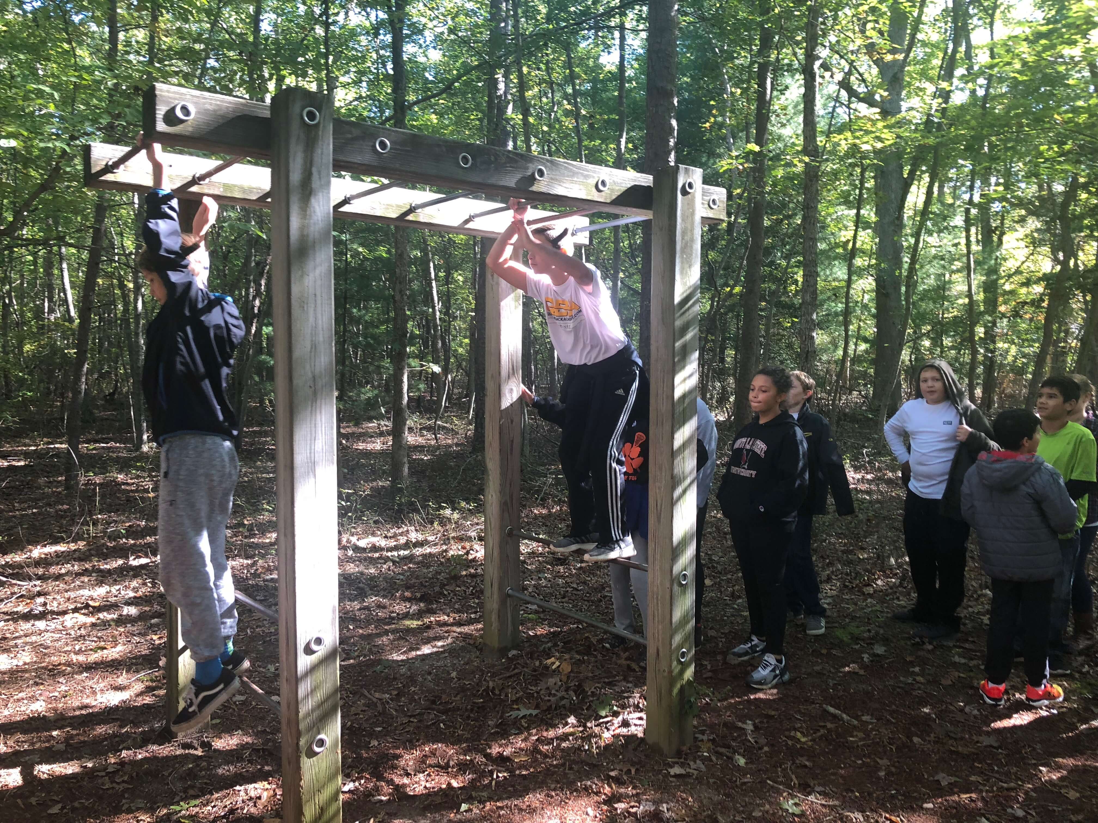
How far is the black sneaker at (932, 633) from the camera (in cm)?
515.2
